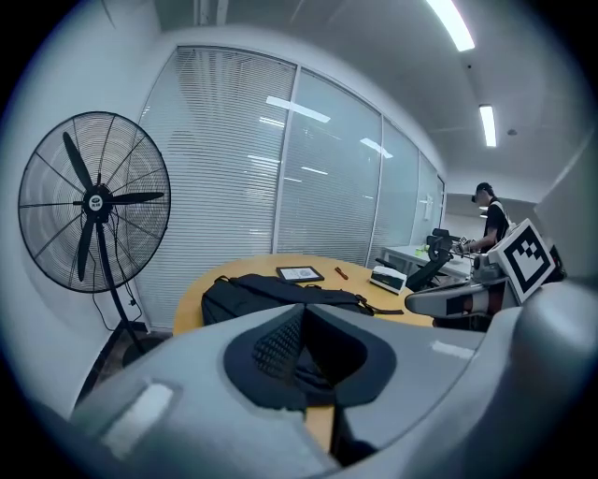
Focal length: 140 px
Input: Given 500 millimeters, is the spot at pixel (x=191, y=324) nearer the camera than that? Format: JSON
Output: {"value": true}
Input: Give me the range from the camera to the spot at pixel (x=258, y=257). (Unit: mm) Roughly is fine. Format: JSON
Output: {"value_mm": 862}
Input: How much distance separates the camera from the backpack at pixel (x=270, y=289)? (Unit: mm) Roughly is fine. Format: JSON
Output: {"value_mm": 433}
